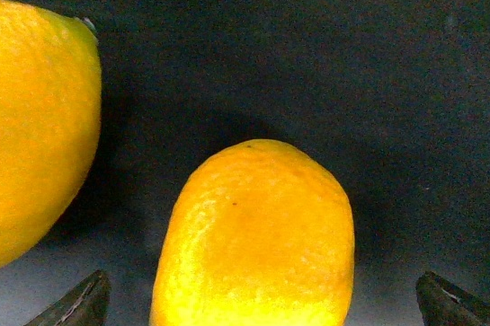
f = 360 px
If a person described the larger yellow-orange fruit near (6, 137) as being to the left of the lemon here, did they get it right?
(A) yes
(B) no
(A)
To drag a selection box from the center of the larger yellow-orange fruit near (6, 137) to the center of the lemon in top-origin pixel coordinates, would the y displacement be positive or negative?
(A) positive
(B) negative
(A)
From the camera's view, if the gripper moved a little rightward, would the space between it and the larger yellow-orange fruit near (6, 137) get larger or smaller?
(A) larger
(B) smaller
(A)
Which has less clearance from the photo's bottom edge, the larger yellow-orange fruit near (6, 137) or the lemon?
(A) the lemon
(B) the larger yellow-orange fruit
(A)
